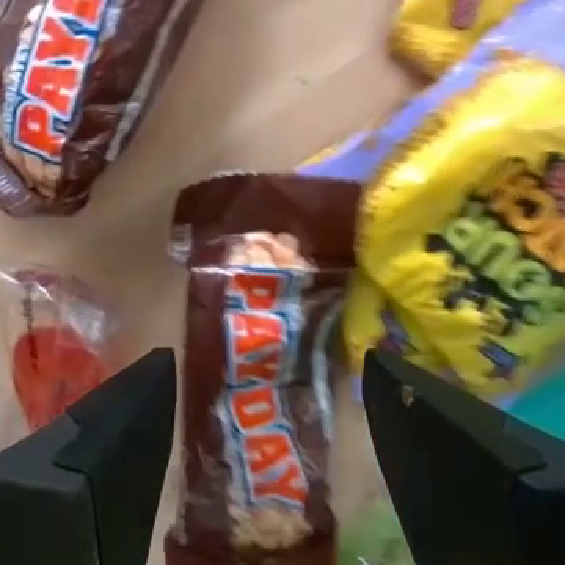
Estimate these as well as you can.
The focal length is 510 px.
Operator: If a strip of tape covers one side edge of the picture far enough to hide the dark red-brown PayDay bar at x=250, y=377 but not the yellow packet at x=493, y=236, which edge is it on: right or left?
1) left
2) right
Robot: 1
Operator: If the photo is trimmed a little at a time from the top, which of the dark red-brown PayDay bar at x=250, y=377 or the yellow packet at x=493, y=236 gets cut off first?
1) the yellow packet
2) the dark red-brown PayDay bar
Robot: 1
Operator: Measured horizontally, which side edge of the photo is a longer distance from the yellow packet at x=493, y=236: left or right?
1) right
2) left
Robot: 2
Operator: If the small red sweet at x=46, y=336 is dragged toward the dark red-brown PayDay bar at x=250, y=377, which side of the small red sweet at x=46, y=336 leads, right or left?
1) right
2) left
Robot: 1
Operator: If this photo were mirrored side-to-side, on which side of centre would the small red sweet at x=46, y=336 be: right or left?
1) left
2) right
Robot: 2
